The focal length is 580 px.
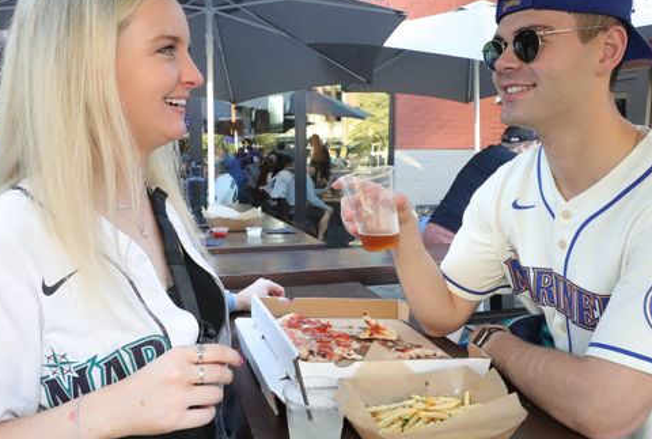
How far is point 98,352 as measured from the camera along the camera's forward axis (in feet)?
3.69

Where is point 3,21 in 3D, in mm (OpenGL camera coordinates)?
(-2800, 1723, -5056)

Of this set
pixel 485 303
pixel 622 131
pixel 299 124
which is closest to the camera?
pixel 622 131

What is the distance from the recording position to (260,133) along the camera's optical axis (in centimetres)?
827

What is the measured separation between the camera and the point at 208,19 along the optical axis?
4964mm

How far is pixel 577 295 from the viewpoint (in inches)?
60.0

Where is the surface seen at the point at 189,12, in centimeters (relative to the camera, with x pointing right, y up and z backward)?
(-123, 186, -522)

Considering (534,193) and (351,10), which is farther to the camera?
(351,10)

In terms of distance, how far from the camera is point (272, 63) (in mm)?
5824

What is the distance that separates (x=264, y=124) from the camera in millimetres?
8240

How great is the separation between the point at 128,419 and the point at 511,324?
4.10 feet

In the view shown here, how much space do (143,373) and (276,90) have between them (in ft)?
17.1

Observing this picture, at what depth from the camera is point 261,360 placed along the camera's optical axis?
1.47 meters

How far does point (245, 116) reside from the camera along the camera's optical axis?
8.17m

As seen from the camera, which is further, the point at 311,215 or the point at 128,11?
the point at 311,215

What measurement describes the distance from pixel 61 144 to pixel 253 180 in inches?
283

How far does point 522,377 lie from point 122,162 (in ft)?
3.52

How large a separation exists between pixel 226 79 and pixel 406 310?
15.4 ft

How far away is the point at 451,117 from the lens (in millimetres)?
8227

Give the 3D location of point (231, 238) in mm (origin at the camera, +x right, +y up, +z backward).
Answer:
(-700, -140, -4294)

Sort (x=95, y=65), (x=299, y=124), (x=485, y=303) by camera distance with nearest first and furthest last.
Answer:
(x=95, y=65)
(x=485, y=303)
(x=299, y=124)

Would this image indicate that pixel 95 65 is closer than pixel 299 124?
Yes

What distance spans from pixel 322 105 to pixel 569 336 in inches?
265
